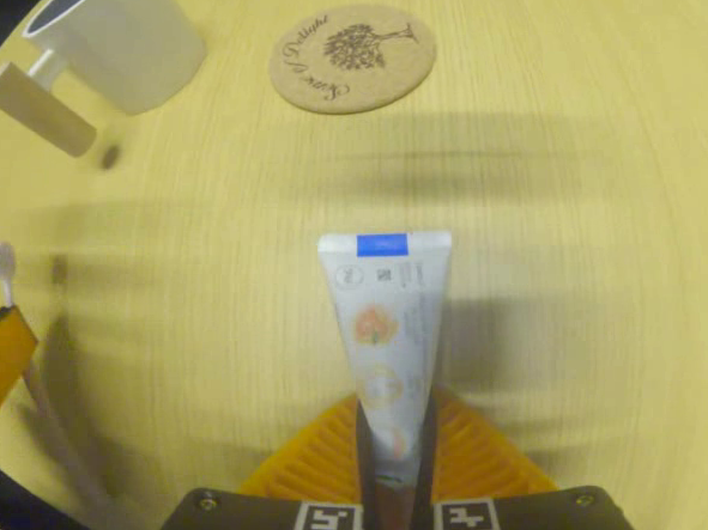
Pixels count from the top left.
1. Is the surface at (163, 287) farther from the camera than the surface at (91, 96)? Reply YES or NO.
NO
2. How far are the surface at (121, 398) and the surface at (566, 136) from each other? A rough figure will do. Tell me briefly.
Straight line: 27 centimeters.
3. is the surface at (597, 14) closer than 8 centimeters to the camera
Reply YES or NO.
NO
4. How far away does the surface at (566, 136) sit from the point where this was shot? A rough figure will do. Tell me briefly.
Depth: 16 centimeters.
